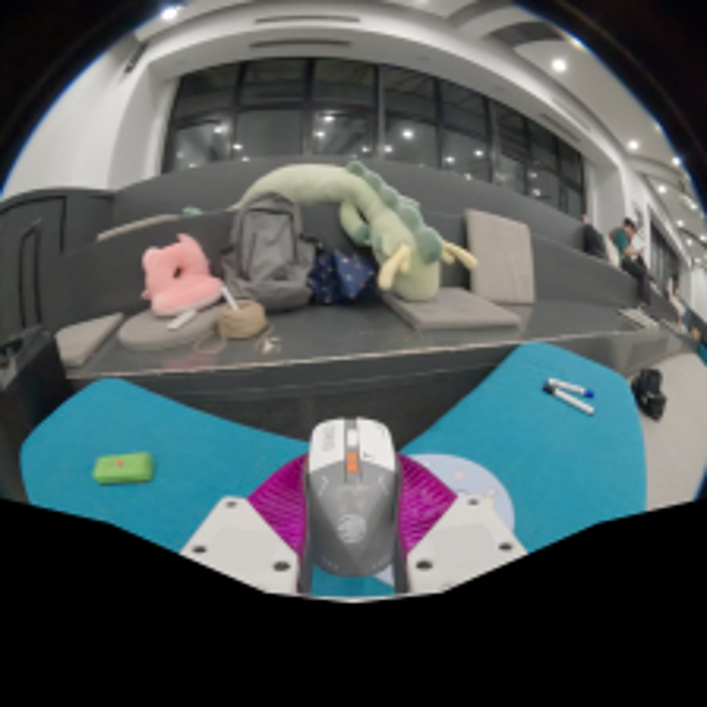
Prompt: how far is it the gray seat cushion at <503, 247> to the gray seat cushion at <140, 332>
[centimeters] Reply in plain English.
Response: They're about 161.7 centimeters apart.

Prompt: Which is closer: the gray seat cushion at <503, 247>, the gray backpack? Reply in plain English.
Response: It looks like the gray backpack is nearer.

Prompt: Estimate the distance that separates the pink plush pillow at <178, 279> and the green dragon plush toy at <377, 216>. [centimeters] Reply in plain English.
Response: Around 79.6 centimeters.

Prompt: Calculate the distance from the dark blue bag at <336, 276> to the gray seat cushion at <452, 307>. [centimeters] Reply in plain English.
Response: About 44.4 centimeters, straight-line.

